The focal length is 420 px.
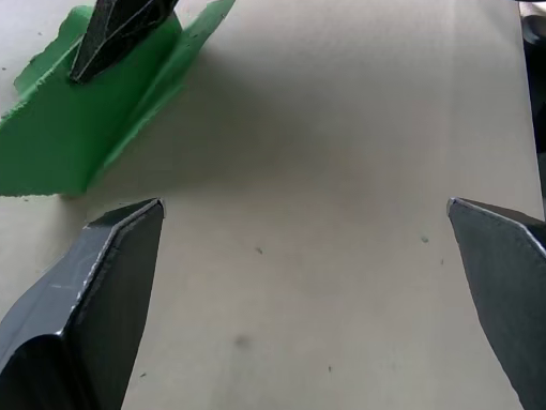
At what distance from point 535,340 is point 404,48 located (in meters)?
0.222

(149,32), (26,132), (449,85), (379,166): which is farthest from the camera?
(449,85)

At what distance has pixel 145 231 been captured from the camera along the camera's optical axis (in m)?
0.087

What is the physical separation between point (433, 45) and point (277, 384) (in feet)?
0.742

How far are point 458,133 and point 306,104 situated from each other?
0.084 metres

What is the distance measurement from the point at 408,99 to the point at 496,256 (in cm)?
16.5

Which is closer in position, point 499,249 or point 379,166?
point 499,249

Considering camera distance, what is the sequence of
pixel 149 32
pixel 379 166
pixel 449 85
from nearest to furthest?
pixel 149 32, pixel 379 166, pixel 449 85

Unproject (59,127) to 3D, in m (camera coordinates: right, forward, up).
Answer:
(-0.072, 0.142, 0.026)

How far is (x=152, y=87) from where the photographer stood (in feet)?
0.606

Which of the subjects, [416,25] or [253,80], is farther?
[416,25]

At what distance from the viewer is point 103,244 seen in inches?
2.80

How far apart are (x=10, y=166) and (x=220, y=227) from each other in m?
0.073

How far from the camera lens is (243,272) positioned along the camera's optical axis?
0.156 meters

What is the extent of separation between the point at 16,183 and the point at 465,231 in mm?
129

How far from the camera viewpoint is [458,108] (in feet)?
0.767

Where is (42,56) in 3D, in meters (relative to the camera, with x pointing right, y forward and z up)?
(-0.100, 0.179, 0.064)

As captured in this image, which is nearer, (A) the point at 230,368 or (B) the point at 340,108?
(A) the point at 230,368

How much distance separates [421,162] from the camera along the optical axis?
20.7 cm

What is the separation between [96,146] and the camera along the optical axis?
16.1 cm

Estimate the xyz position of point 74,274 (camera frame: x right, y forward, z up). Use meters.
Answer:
(-0.030, 0.065, -0.011)

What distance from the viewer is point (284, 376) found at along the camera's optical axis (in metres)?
0.138

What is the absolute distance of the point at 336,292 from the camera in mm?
159
